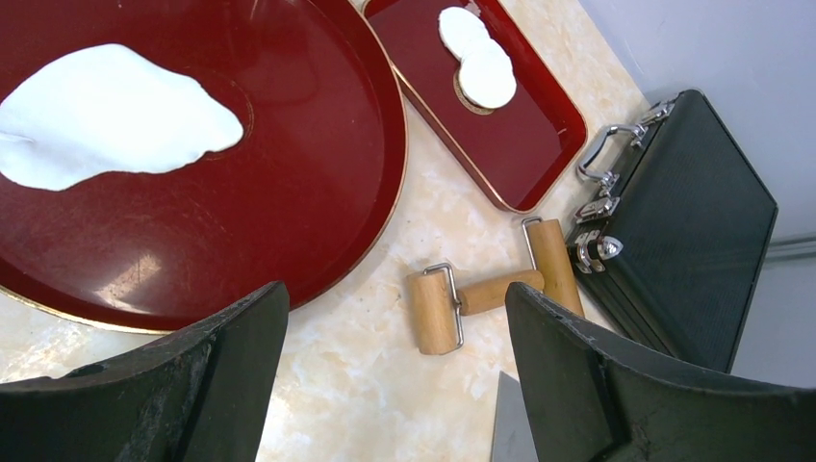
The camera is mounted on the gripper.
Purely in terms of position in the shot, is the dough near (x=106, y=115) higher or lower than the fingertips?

higher

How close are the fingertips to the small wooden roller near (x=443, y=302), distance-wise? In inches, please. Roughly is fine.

around 7 in

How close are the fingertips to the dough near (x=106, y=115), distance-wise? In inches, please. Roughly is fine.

around 9 in

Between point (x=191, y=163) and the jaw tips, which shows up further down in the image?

the jaw tips

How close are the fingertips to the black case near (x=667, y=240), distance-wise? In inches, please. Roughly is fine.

around 14 in

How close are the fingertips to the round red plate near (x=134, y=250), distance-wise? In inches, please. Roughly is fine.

around 8 in

